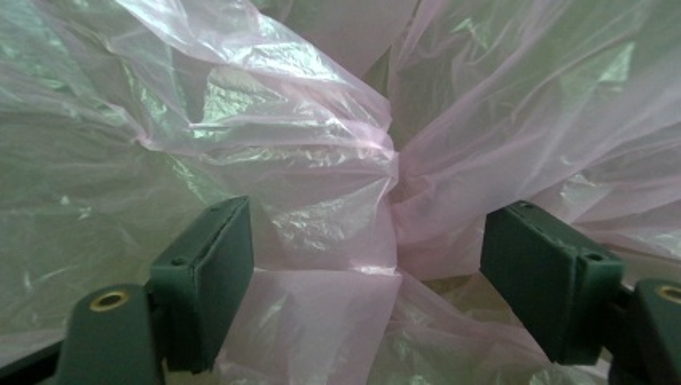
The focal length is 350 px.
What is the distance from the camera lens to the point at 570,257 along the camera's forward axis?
6.7cm

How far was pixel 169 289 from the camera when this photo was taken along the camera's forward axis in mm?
62

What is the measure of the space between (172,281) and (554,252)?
7.4 centimetres

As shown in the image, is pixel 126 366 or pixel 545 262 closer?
pixel 126 366

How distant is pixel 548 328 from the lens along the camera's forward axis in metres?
0.072

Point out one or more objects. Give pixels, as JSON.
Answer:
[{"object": "pink liner bag", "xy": [322, 185]}]

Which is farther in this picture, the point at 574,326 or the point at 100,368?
the point at 574,326

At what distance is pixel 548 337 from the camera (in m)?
0.072

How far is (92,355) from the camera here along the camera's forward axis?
4.8 cm

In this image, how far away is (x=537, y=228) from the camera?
0.251 feet

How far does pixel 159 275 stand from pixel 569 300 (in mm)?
76

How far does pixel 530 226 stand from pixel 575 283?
15 millimetres

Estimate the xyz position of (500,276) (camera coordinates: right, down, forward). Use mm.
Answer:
(41, 21, 88)

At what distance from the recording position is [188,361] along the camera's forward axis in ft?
0.213

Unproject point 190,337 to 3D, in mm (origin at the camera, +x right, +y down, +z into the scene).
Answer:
(-27, 27, 64)

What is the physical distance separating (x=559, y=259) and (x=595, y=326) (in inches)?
0.55

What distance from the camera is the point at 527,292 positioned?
0.078 metres
